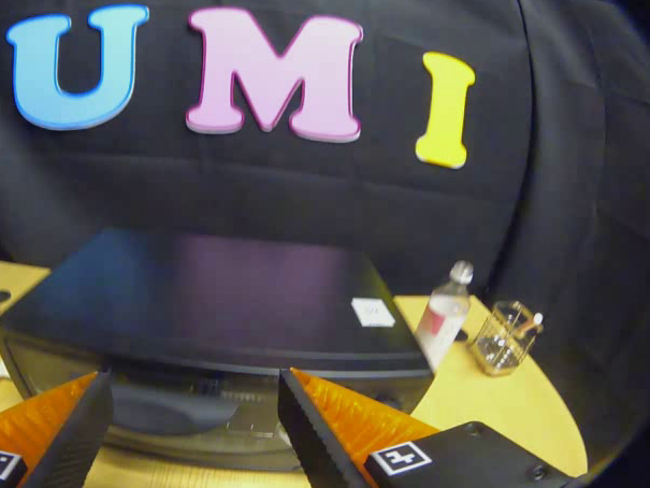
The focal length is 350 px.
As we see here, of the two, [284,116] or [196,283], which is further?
[284,116]

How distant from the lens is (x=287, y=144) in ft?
2.21

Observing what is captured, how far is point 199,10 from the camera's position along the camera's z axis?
1.696 ft

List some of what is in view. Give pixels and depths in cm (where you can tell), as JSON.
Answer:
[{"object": "black toaster oven", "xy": [203, 290], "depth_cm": 27.4}, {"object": "clear plastic bottle", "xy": [444, 312]}, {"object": "glass jar", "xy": [506, 338]}]

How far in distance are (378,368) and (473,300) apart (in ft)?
2.00

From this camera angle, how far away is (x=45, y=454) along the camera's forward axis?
5.6 centimetres

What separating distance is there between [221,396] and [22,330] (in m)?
0.15

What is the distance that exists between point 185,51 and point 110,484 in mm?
777

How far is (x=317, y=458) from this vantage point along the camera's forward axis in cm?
9.4

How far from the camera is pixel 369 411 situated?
0.377ft

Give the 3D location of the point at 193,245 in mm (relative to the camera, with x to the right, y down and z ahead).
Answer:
(-137, 2, 353)

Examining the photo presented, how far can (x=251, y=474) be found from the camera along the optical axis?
279mm

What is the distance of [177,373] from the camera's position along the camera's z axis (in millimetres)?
189

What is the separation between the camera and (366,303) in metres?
0.30

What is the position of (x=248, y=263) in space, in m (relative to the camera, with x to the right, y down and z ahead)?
(-0.073, 0.022, 0.336)

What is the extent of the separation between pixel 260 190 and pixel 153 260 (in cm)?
41.3

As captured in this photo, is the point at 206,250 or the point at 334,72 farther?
the point at 334,72

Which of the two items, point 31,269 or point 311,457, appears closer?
point 311,457
